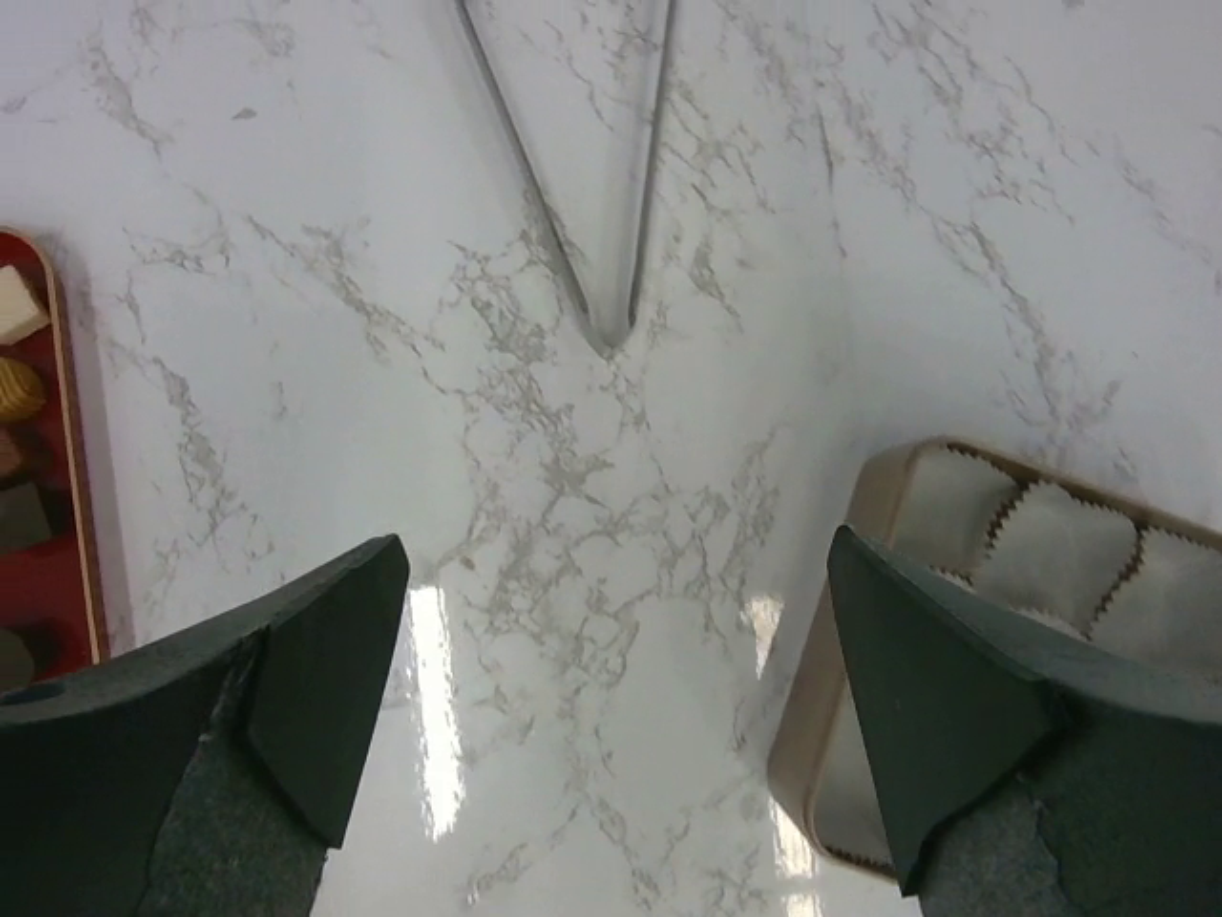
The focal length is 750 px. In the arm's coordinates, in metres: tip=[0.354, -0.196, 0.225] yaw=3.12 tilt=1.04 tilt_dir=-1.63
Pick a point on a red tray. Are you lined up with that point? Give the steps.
Red tray: pixel (48, 581)
Going straight down, the gripper lands at: (589, 571)
Gap right in the picture ≈ -0.248 m
Gap up in the picture ≈ -0.005 m
Picture right, in the arm's axes = (cos(yaw), sin(yaw)) = (cos(3.12), sin(3.12)) = (-1.000, 0.022)
Picture up, in the arm's axes = (-sin(yaw), cos(yaw)) = (-0.022, -1.000)
Move = gap right · picture right + gap up · picture up = -0.248 · (-1.000, 0.022) + (-0.005) · (-0.022, -1.000) = (0.248, 0.000) m
New position = tip + move = (0.354, -0.196) + (0.248, 0.000) = (0.602, -0.196) m
Length of the move = √(0.248² + 0.000²) = 0.248 m
Lined up (within 0.02 m)? 0.248 ≥ 0.02, so no
